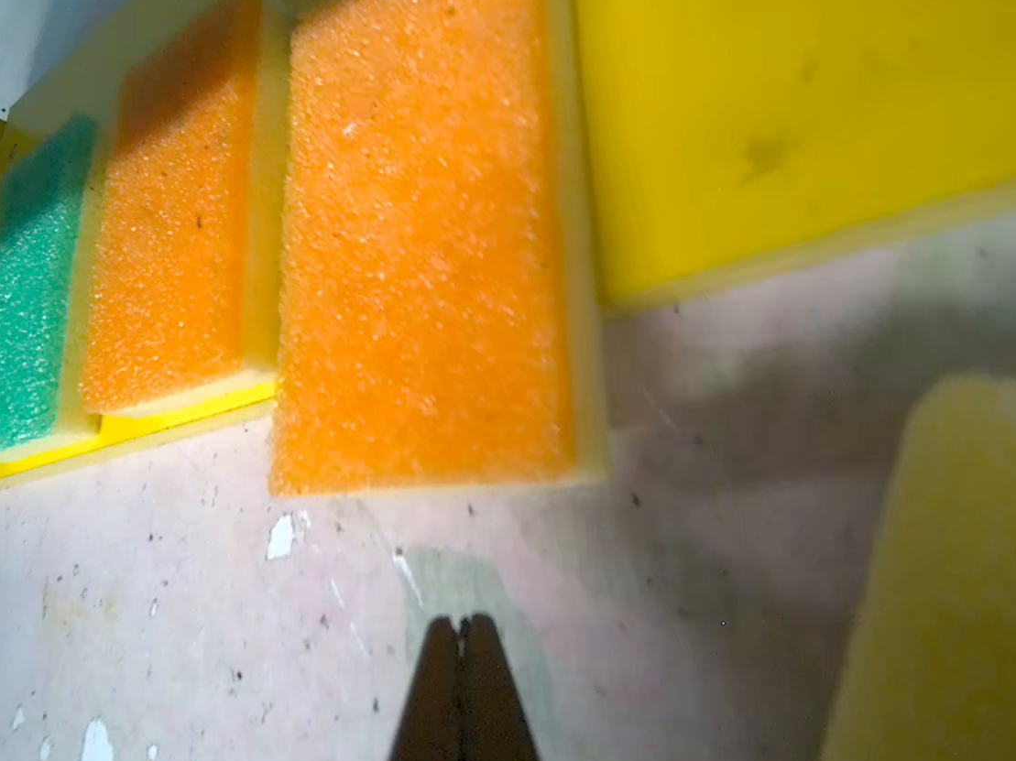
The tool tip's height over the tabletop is 1.5 inches.
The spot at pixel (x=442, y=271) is 1.3 inches above the tabletop.
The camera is 4.9 inches above the tabletop.
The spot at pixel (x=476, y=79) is 1.3 inches above the tabletop.
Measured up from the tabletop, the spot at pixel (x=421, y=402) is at 1.3 inches.
